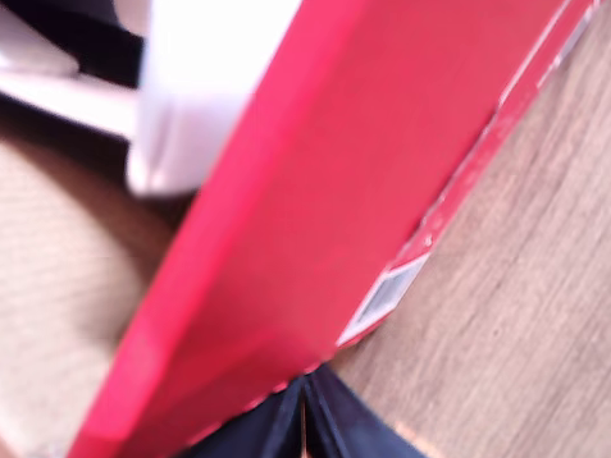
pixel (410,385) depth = 0.138 m
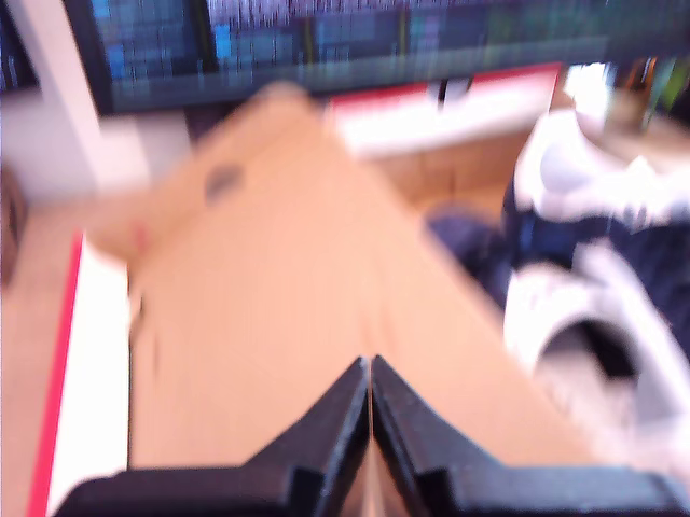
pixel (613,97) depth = 0.616 m
